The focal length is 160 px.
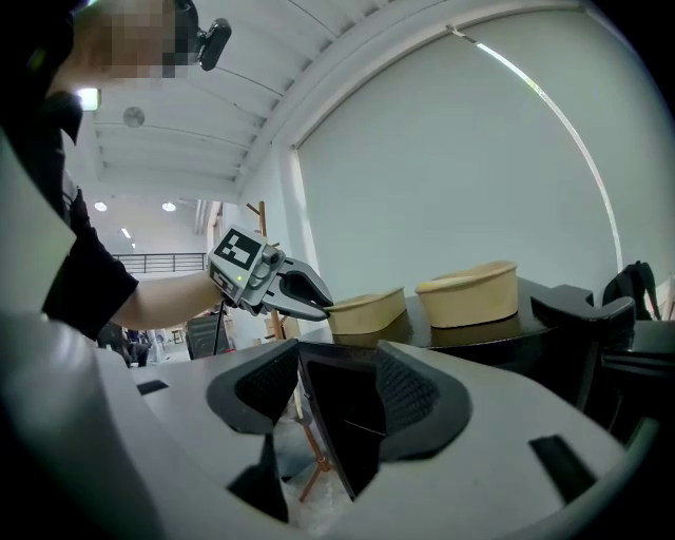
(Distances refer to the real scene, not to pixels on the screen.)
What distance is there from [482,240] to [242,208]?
7.995 feet

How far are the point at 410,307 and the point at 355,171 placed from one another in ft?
3.074

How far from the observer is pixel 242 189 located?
1883 mm

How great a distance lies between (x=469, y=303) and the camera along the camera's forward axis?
125 mm

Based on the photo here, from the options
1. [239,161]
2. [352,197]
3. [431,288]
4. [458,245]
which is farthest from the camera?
[239,161]

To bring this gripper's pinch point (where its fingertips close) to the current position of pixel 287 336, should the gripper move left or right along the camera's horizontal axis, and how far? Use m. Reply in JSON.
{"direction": "left", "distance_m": 0.366}

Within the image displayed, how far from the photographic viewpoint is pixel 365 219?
90.7 centimetres

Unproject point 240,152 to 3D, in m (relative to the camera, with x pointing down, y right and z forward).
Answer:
(-1.367, -1.178, 1.498)

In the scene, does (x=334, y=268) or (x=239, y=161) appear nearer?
(x=334, y=268)

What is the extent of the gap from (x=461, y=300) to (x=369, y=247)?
784 mm

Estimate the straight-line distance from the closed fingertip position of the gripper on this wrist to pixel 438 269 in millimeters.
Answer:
733

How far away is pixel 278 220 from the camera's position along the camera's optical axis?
118.3cm

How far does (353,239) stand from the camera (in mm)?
969

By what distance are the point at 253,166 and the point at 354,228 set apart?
1.586 metres

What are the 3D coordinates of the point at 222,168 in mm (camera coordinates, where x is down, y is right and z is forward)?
(-1272, -1522, 1606)

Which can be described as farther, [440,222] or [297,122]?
[297,122]

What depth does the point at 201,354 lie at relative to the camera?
1.384 metres

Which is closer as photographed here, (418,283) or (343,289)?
(418,283)

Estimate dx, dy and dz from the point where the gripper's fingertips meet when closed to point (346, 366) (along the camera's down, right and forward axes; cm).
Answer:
(7.2, 1.6, 7.2)

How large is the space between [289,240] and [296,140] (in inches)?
41.81

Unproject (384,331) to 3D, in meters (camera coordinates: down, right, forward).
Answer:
(0.087, 0.060, 0.197)

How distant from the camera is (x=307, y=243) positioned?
117.6 centimetres

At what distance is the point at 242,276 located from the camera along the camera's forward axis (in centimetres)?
18.4

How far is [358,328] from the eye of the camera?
215mm

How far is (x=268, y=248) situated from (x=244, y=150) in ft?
6.955

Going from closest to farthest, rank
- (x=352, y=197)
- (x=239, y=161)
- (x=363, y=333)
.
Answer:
(x=363, y=333), (x=352, y=197), (x=239, y=161)

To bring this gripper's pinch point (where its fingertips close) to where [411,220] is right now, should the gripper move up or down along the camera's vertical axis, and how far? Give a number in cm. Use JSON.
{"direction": "up", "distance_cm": 27.6}
